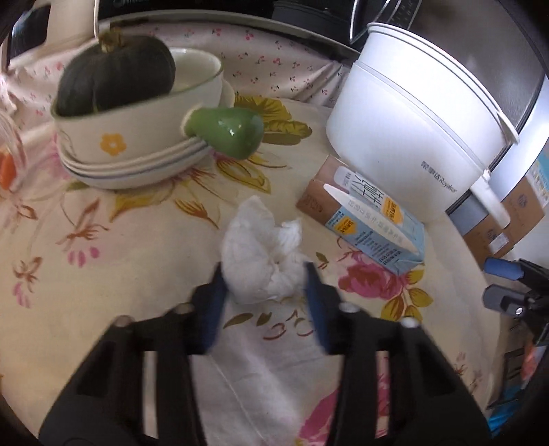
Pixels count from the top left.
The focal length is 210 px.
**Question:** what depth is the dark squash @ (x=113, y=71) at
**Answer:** about 8.1 cm

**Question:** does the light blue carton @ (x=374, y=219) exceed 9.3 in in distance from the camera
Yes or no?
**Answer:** no

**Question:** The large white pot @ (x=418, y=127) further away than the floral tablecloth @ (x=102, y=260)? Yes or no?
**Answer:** yes

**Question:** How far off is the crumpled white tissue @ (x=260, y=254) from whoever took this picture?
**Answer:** about 10.3 cm

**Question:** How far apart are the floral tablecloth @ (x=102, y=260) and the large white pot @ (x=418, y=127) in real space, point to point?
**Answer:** about 26.4 cm

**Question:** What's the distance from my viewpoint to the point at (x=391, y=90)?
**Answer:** about 14.1 cm

